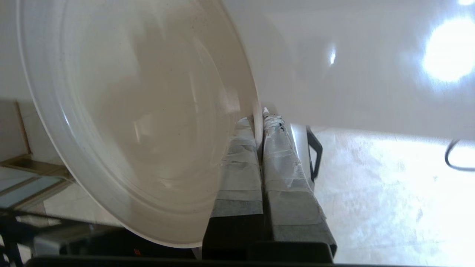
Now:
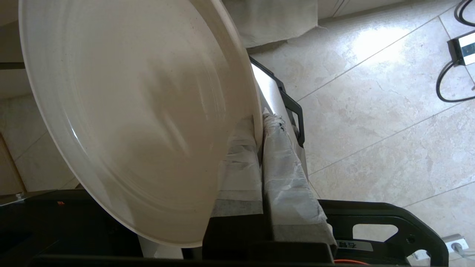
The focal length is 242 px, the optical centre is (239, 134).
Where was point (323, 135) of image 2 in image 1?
[331, 168]
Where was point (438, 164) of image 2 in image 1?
[426, 218]
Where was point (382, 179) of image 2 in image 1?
[373, 218]
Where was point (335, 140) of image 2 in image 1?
[341, 175]
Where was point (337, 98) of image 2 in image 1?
[354, 139]
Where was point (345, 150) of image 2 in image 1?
[348, 186]
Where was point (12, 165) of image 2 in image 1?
[19, 121]
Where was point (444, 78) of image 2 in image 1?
[455, 146]
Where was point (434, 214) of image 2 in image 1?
[410, 258]
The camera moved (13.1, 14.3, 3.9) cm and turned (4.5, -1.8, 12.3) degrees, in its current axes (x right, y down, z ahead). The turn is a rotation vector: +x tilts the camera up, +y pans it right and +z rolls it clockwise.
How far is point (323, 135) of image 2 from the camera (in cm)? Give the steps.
Same point in image 1: (331, 168)
Lens distortion: small
Corrected for the turn = (331, 168) rotated by (-4.5, 1.8, -12.3) degrees = (348, 166)
Disparity in y = 166 - 135 = 31 px
Pixels from centre = 166 - 134 = 32 px
Depth = (focal length * move down - pixels from centre * move ahead) / disparity = (242 * 14.3 - 32 * 3.9) / 31 = (3460.6 - 124.8) / 31 = 3335.8 / 31 = 107.6 cm
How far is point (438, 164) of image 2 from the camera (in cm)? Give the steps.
Same point in image 1: (426, 218)
Lens distortion: small
Corrected for the turn = (426, 218) rotated by (-4.5, 1.8, -12.3) degrees = (460, 197)
Disparity in y = 197 - 164 = 33 px
Pixels from centre = 197 - 134 = 63 px
Depth = (focal length * move down - pixels from centre * move ahead) / disparity = (242 * 14.3 - 63 * 3.9) / 33 = (3460.6 - 245.7) / 33 = 3214.9 / 33 = 97.4 cm
